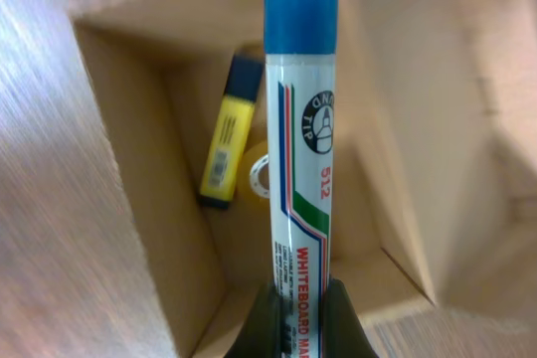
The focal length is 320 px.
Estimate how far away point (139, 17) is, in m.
0.177
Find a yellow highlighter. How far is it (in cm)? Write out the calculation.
Location: (240, 92)
Opposite edges: (212, 206), (250, 57)
Apparent size = √((250 − 212)² + (206 − 57)²) = 154 px
Actual size ≈ 11.7 cm
Depth = focal length × actual size ÷ apparent size = 320 × 11.7 ÷ 154 = 24.3 cm
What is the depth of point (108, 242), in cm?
26.6
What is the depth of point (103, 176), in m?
0.262
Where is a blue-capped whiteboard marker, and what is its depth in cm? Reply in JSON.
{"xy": [299, 19], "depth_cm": 6.1}
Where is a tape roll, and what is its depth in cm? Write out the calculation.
Location: (253, 183)
Opposite edges: (253, 147), (253, 205)
Apparent size = 205 − 147 = 58 px
Actual size ≈ 4.6 cm
Depth = focal length × actual size ÷ apparent size = 320 × 4.6 ÷ 58 = 25.4 cm
